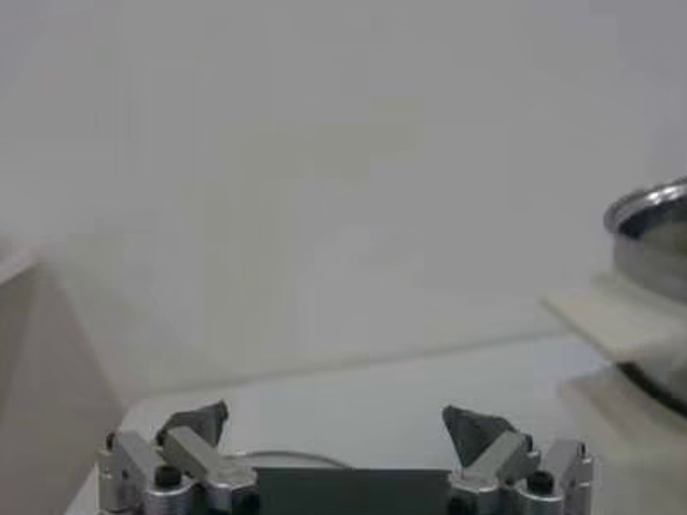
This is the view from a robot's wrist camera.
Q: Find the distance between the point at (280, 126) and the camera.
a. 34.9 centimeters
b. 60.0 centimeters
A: b
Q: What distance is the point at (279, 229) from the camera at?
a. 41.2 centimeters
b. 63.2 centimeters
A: b
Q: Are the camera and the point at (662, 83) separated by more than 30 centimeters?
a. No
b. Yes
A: b
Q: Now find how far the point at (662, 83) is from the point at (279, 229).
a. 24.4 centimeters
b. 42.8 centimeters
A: b
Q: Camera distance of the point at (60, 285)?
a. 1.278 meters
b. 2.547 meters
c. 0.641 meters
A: c
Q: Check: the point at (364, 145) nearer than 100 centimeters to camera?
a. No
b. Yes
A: b
